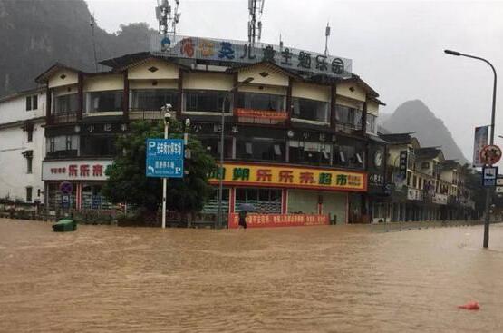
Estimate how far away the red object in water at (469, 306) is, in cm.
829.7
